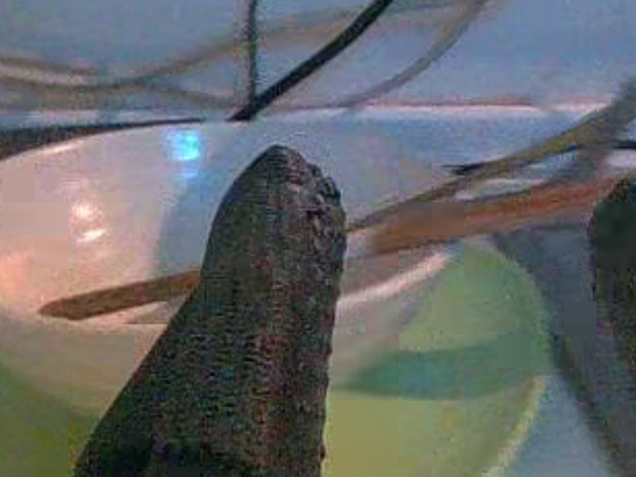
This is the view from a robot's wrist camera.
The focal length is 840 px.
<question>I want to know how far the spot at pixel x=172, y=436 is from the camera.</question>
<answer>About 6.4 cm.</answer>
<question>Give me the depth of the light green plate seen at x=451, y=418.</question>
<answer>About 26.4 cm.</answer>
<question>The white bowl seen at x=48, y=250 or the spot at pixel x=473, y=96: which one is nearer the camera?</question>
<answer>The white bowl seen at x=48, y=250.</answer>
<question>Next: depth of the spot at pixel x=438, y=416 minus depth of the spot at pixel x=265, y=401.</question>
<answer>About 19.8 cm.</answer>
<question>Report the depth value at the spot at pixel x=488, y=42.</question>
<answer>About 44.6 cm.</answer>
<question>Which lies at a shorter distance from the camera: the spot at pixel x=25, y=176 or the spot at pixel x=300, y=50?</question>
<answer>The spot at pixel x=25, y=176.</answer>
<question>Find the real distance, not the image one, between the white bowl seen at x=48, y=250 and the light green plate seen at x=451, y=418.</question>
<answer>About 13.8 cm.</answer>
